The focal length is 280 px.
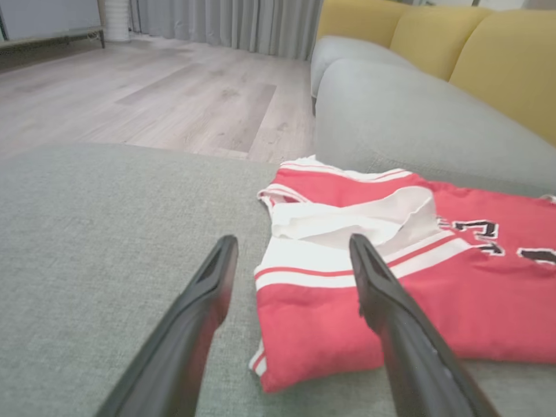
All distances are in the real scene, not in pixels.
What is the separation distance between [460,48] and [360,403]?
167.2cm

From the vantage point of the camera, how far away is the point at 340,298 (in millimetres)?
147

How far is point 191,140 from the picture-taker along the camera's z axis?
46.75 inches

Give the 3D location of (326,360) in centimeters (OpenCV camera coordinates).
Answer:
(2.1, 6.5, 11.7)

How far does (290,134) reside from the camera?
4.553 feet

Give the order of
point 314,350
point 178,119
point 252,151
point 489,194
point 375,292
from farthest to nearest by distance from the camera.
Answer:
point 178,119, point 252,151, point 489,194, point 314,350, point 375,292

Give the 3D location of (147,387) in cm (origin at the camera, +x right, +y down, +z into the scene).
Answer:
(-2.6, 3.5, 5.4)

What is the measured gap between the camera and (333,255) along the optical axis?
0.601 ft

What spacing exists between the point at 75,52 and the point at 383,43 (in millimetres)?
2368

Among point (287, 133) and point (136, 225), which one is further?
point (287, 133)

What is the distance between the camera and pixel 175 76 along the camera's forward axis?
1.942 meters

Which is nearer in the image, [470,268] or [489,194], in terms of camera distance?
[470,268]

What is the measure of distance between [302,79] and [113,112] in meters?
1.608

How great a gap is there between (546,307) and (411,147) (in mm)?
388

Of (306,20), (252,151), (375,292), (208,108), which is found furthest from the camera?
(306,20)

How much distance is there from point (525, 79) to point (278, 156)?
0.875 metres

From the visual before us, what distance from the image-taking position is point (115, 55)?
221.6cm

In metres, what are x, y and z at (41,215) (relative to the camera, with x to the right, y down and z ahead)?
(-0.173, 0.005, 0.209)

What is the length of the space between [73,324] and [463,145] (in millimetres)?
616

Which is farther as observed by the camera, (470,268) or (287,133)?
(287,133)

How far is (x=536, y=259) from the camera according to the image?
21.1 cm

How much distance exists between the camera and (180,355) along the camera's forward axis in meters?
0.062

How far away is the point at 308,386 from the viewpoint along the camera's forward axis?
0.126 m
